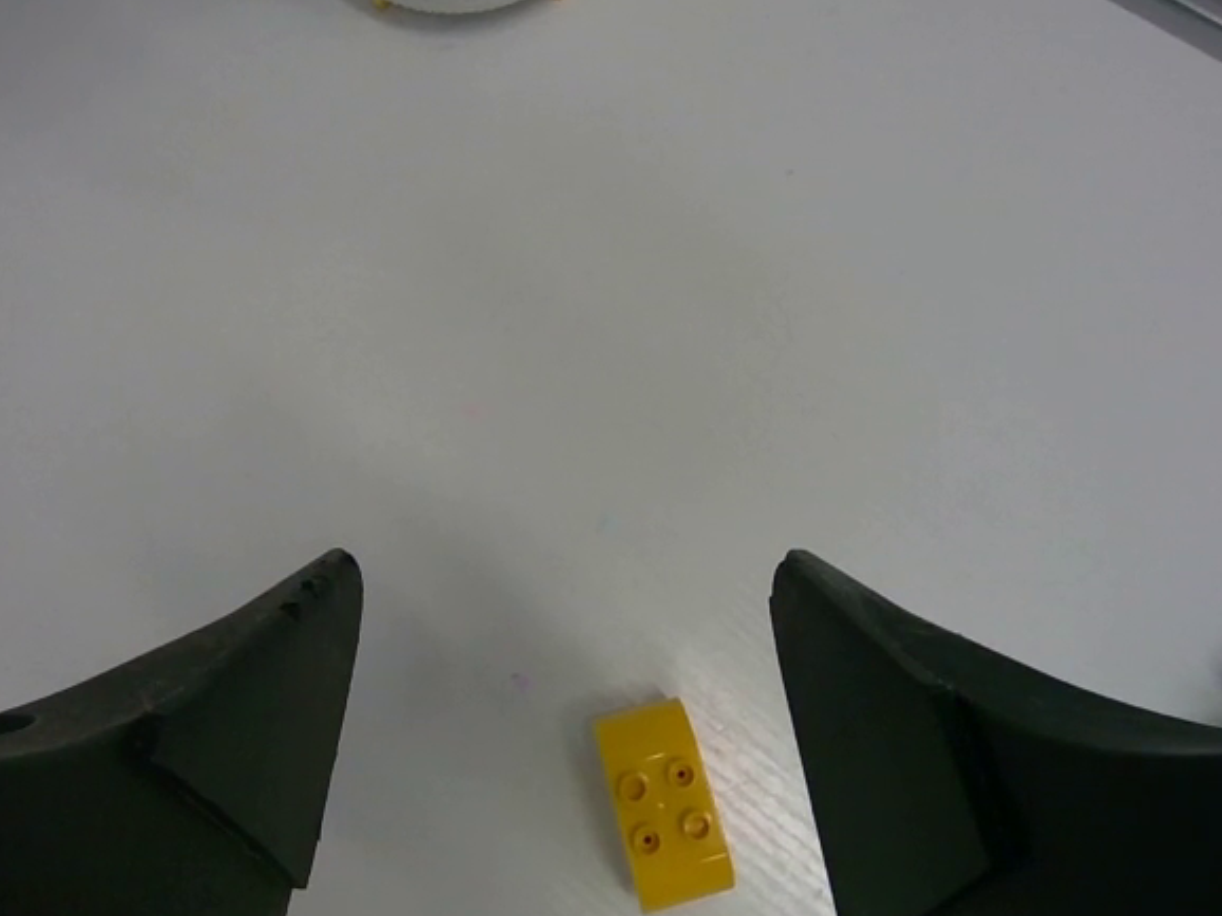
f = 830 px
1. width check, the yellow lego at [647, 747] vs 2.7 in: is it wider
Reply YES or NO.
NO
